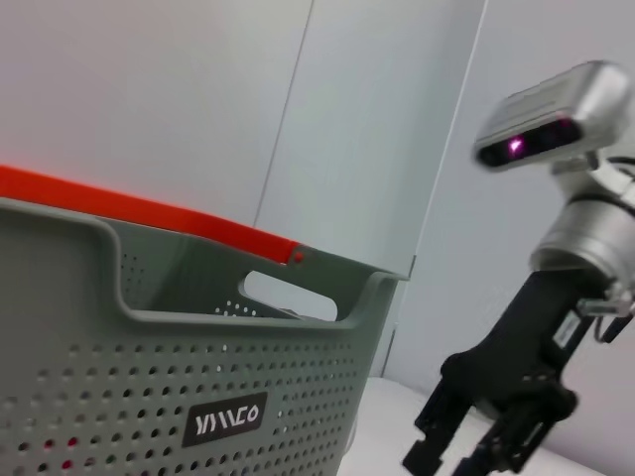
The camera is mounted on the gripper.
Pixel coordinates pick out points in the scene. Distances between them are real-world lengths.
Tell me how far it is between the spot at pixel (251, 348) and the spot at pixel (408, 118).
About 0.609m.

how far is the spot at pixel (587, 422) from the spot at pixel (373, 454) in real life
About 0.366m.

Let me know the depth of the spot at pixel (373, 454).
About 0.631m.

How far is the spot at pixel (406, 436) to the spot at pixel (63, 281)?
About 0.574m.

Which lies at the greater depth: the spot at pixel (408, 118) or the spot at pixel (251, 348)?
The spot at pixel (408, 118).

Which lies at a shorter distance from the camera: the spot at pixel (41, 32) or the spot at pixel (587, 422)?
The spot at pixel (41, 32).

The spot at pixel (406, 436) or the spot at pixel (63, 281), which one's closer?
The spot at pixel (63, 281).

